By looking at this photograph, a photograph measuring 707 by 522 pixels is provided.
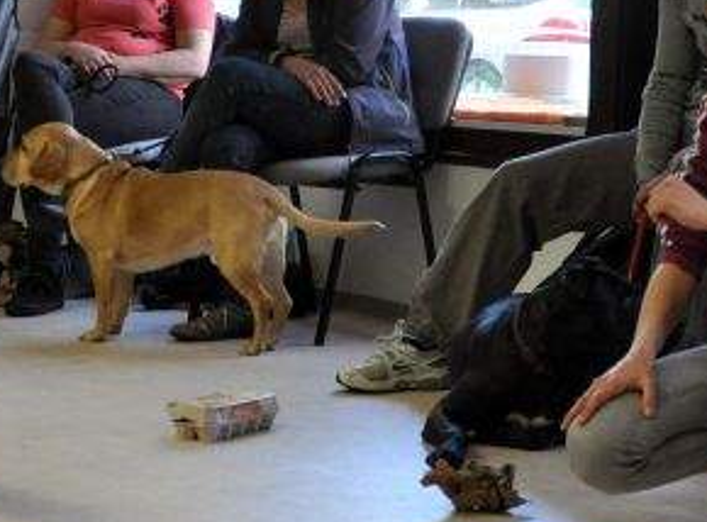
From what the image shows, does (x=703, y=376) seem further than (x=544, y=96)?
No

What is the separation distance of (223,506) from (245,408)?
0.54 meters

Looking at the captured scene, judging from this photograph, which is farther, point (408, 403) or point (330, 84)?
point (330, 84)

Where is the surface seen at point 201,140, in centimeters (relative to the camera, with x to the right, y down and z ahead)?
(-39, -31, 499)

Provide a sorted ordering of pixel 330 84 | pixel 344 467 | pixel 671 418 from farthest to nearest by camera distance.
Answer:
1. pixel 330 84
2. pixel 344 467
3. pixel 671 418

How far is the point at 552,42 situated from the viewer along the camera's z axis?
522 centimetres

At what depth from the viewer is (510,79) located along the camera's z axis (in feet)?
17.4

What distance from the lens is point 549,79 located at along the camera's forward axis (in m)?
5.20

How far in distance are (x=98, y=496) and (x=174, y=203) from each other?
1.60m

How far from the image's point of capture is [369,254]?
5495 mm

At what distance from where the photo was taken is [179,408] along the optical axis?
146 inches

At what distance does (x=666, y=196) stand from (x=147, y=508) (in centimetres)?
98

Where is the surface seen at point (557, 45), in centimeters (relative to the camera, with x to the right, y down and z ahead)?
(54, -57, 520)

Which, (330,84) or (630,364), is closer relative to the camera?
(630,364)

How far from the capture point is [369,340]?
497cm

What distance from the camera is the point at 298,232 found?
543 cm

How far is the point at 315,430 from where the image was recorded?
3816 millimetres

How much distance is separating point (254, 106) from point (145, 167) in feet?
1.60

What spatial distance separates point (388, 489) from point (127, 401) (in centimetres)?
90

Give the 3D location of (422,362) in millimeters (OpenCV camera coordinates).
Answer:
(150, 220, 4227)

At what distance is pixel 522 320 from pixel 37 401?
1067 millimetres

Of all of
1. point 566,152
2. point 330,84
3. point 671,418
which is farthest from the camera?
point 330,84

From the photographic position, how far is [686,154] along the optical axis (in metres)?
3.70
